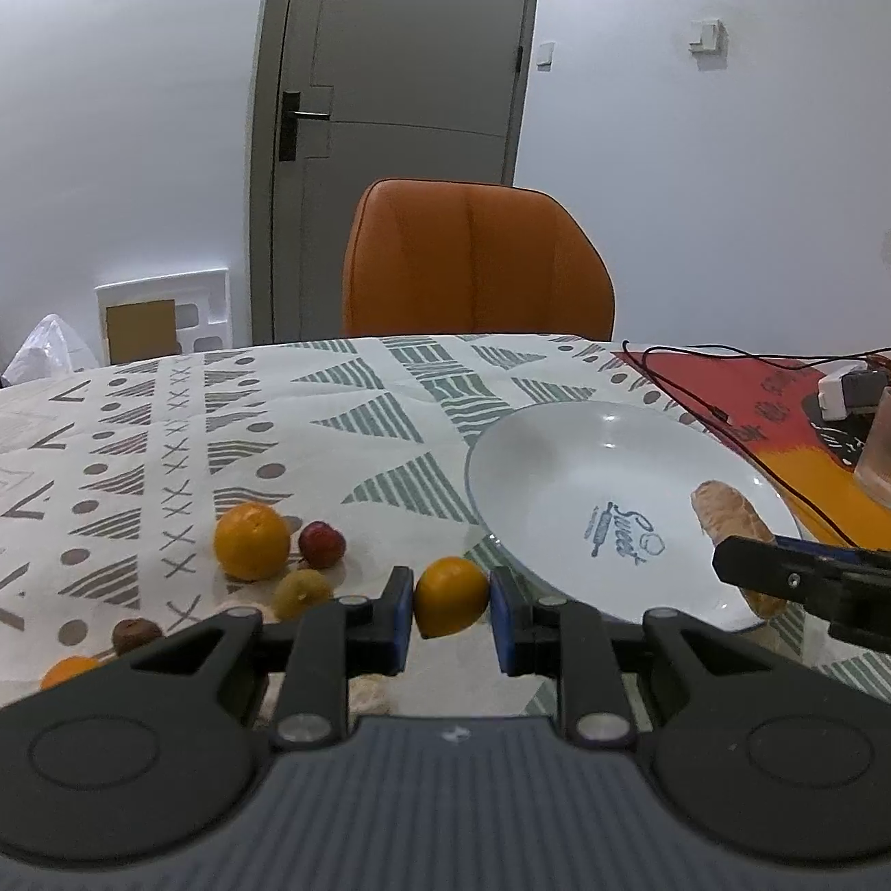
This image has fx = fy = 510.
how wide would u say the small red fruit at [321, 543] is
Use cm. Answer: Looks like 2.4 centimeters.
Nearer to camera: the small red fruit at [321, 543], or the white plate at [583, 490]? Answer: The closer one is the small red fruit.
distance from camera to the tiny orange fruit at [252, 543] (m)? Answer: Around 0.229 meters.
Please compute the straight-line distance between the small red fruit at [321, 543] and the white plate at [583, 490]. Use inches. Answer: Close to 6.8 inches.
